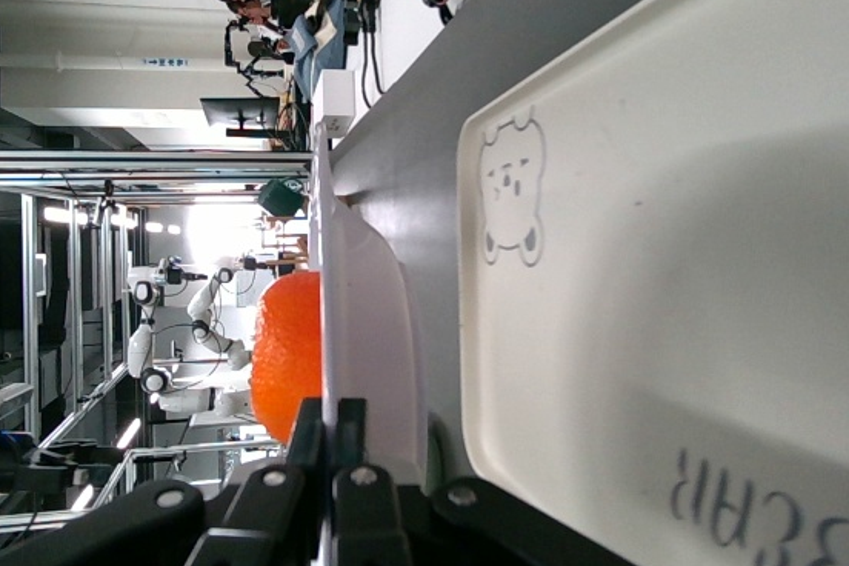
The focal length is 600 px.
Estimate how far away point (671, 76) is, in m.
0.24
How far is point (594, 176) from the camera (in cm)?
29.8
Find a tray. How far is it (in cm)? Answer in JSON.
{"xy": [665, 246], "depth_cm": 24.5}
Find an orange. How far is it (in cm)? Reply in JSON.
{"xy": [288, 352], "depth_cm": 19.4}
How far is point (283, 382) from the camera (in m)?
0.19
